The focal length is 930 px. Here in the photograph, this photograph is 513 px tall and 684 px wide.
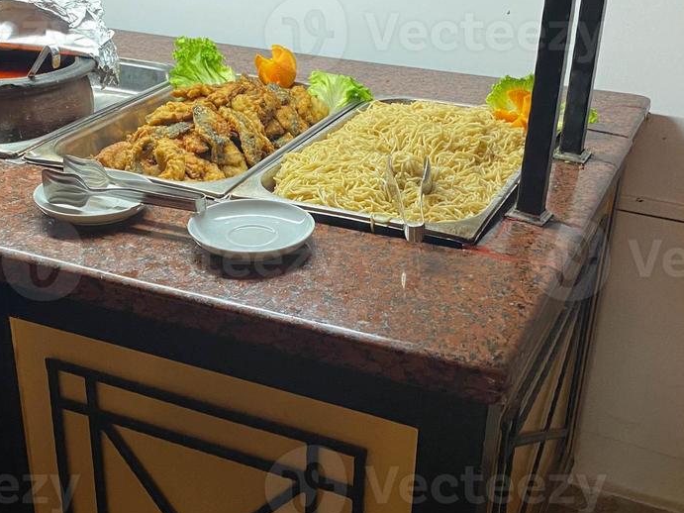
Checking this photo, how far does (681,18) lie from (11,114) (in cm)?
131

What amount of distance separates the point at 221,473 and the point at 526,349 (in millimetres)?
480

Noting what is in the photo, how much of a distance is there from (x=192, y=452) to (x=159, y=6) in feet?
4.56

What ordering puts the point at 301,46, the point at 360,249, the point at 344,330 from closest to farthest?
1. the point at 344,330
2. the point at 360,249
3. the point at 301,46

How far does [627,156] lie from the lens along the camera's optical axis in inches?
75.1

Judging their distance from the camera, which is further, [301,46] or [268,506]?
[301,46]

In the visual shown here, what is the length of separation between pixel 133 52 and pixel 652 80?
3.82 feet

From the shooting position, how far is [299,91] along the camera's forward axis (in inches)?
73.6

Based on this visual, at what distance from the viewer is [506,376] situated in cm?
108

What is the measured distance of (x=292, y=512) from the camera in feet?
4.26

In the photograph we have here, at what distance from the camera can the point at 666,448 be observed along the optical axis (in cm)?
221

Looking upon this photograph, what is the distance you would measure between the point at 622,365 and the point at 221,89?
1123mm

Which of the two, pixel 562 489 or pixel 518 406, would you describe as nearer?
pixel 518 406

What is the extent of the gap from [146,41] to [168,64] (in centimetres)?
26

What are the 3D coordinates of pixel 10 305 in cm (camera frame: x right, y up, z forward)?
(-49, -7, 135)

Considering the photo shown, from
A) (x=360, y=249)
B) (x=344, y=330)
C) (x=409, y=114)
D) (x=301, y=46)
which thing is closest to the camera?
(x=344, y=330)

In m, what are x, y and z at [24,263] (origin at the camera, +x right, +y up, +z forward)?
(-0.44, -0.01, 1.27)

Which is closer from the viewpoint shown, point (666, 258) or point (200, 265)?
point (200, 265)

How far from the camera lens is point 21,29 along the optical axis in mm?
1887

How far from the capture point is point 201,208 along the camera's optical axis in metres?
1.36

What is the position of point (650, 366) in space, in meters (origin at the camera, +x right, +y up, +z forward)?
(0.71, -0.25, 2.16)

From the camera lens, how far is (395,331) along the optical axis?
113 centimetres

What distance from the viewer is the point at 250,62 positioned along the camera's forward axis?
84.4 inches
